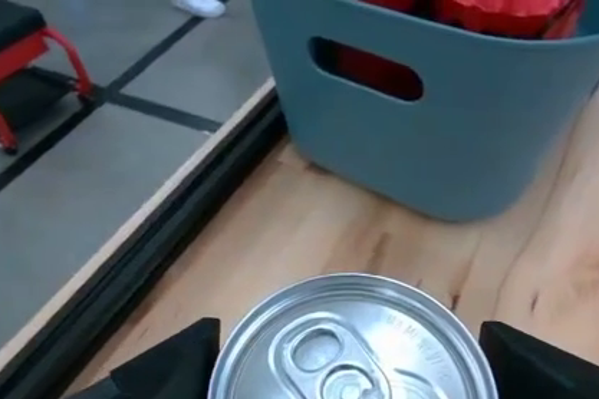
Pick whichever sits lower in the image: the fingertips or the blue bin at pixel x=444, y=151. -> The fingertips.
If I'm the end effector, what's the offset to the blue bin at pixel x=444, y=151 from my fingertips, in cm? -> 5 centimeters right; 3 centimeters up; 13 centimeters forward.
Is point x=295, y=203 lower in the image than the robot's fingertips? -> No.
